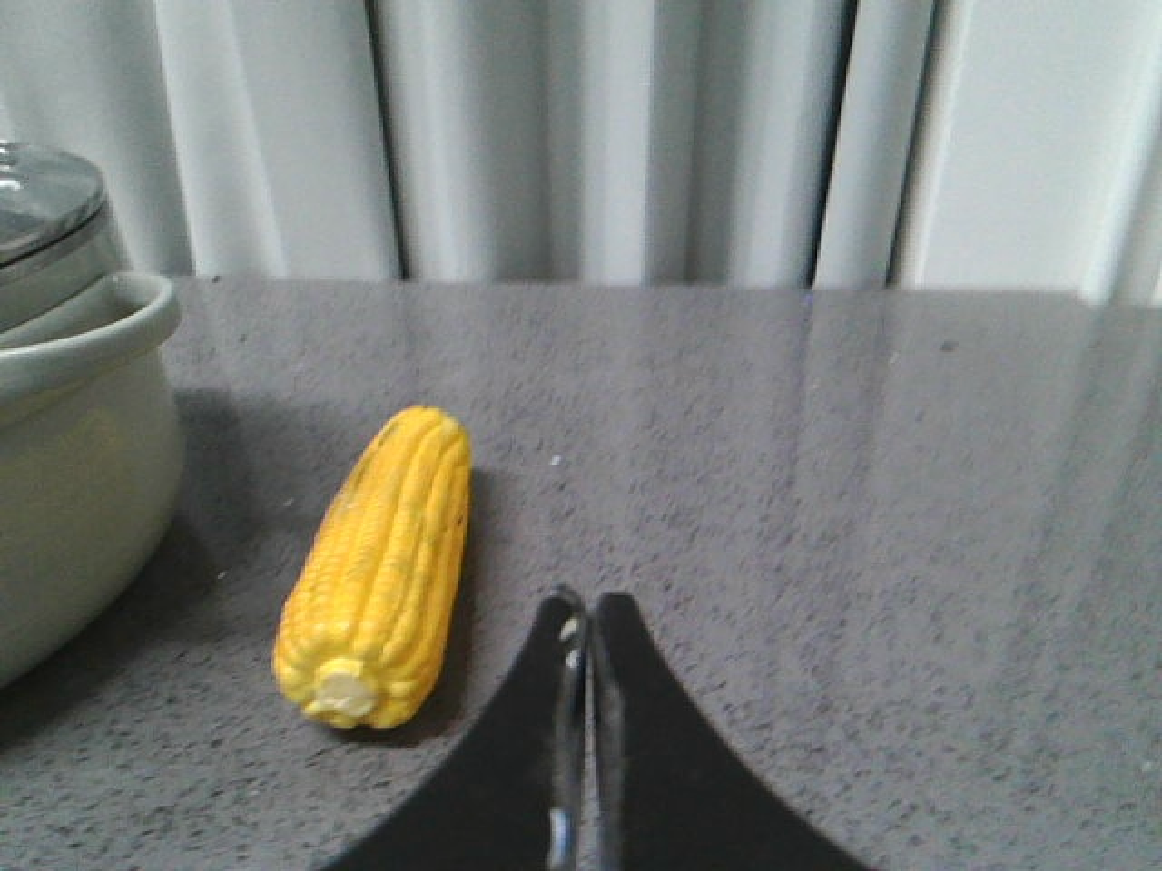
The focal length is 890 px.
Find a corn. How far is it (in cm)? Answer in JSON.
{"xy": [356, 661], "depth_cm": 25.6}
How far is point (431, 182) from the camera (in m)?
0.620
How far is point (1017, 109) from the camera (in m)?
0.581
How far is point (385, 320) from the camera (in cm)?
57.5
